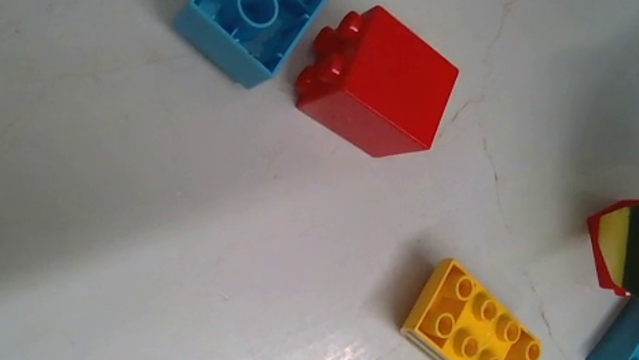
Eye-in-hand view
If the small blue brick seen at column 257, row 3 were pulled directly toward the red lego seen at column 379, row 88, would it move to the left or right in the image? right
Relative to the yellow brick seen at column 458, row 323, is steering to the left a move toward or away from it? away from
Between the red lego seen at column 379, row 88 and the small blue brick seen at column 257, row 3, which has the larger pixel column number, counting from the image's left edge: the small blue brick seen at column 257, row 3 or the red lego seen at column 379, row 88? the red lego
